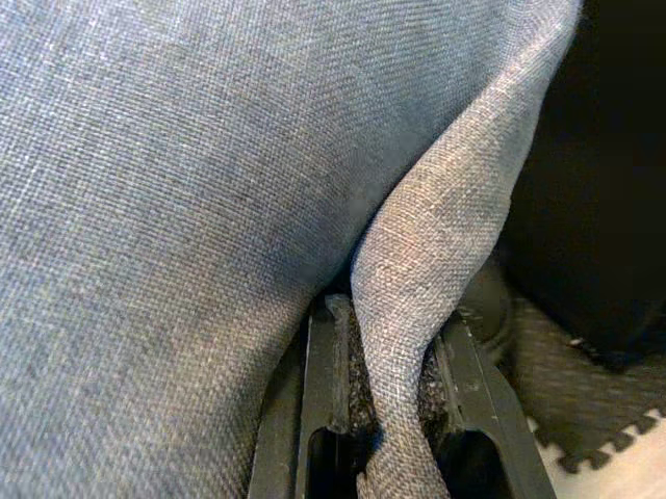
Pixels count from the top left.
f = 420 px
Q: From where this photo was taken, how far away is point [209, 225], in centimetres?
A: ~6.5 centimetres
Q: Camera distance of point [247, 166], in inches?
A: ~2.6 inches
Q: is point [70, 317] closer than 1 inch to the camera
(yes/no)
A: no
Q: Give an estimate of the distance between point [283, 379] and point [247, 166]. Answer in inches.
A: ~1.4 inches
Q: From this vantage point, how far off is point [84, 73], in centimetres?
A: ~6.5 centimetres
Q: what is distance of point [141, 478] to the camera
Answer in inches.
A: ~2.4 inches
